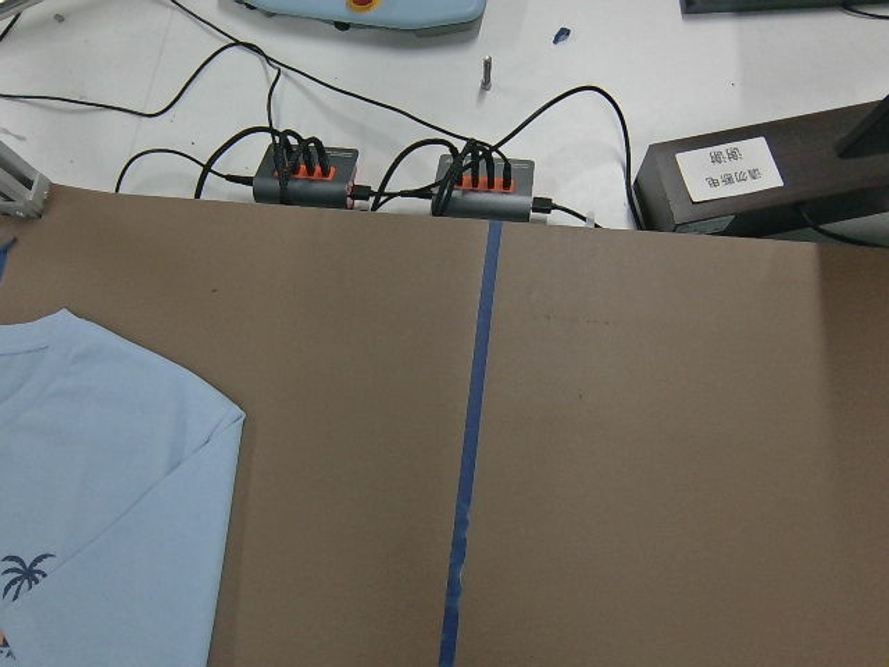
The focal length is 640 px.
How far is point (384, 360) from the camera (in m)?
0.483
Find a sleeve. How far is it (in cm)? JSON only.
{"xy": [131, 600], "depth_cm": 44.0}
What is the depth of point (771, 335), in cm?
47.2
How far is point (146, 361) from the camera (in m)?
0.492
